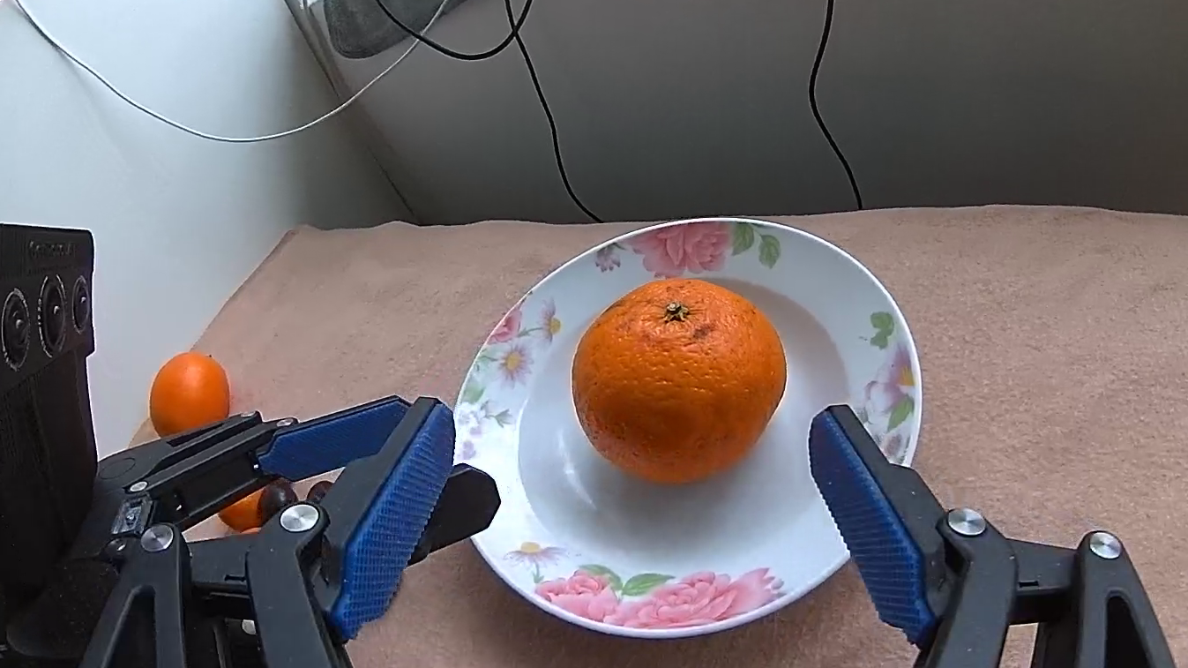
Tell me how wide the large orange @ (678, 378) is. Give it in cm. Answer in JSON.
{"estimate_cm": 6.8}

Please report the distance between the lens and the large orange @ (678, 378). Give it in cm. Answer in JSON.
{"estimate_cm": 16.1}

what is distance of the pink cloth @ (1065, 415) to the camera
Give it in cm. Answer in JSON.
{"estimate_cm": 15.3}

